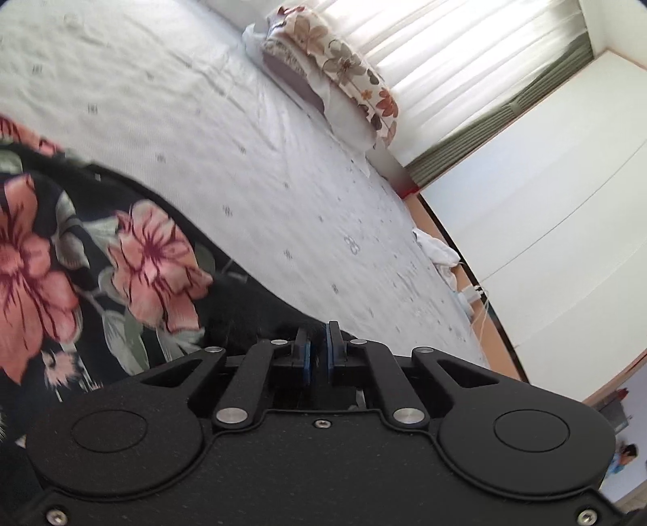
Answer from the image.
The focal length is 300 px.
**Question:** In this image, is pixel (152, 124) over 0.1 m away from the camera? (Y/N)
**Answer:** Y

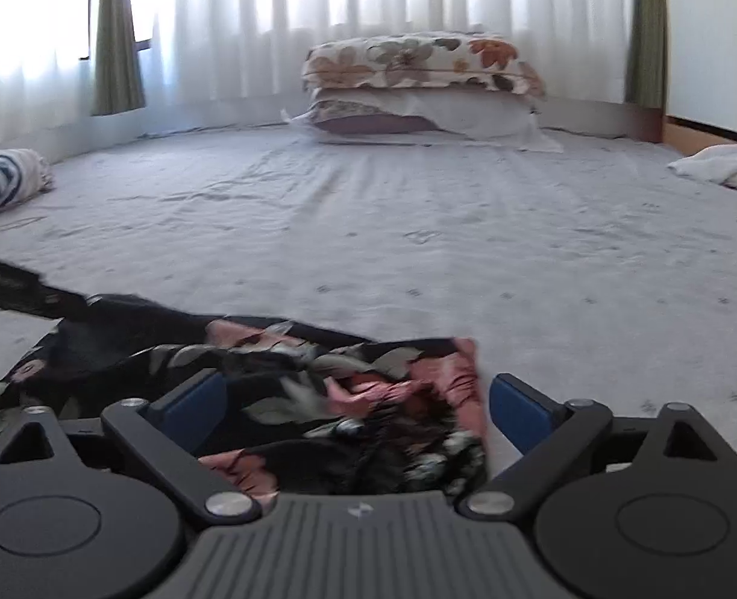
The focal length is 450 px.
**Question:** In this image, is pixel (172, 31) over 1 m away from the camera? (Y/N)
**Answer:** Y

